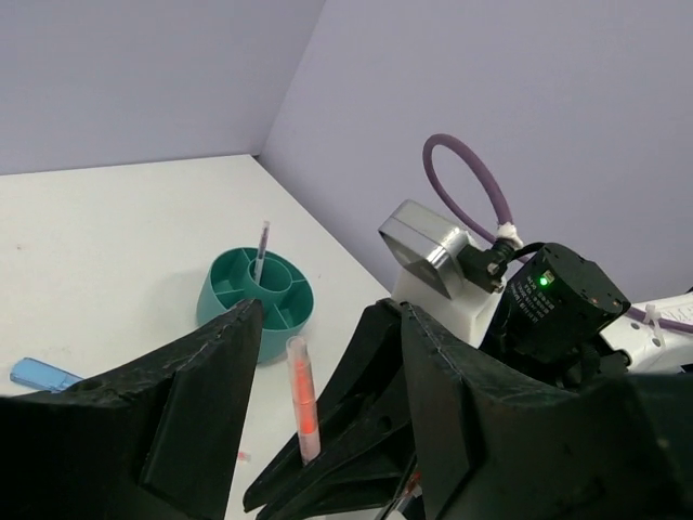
[request] Camera distance of the teal organiser cup seen at (279, 297)?
[A] 7.5 cm
[B] 14.5 cm
[C] 54.9 cm
[D] 28.3 cm
[reply] C
[request] How far does the teal organiser cup seen at (279, 297) sit from the spot at (468, 171)?
[A] 41.4 cm
[B] 25.5 cm
[reply] A
[request] Ranking the spot at (666, 220) and the spot at (345, 364) by distance from the camera, which comes out farther?
[A] the spot at (345, 364)
[B] the spot at (666, 220)
[reply] B
[request] Check which of the spot at (293, 48) and the spot at (5, 311) is farther from the camera.
[A] the spot at (5, 311)
[B] the spot at (293, 48)
[reply] B
[request] The spot at (565, 143) is less than 32 cm from camera, true?
[A] Yes
[B] No
[reply] B
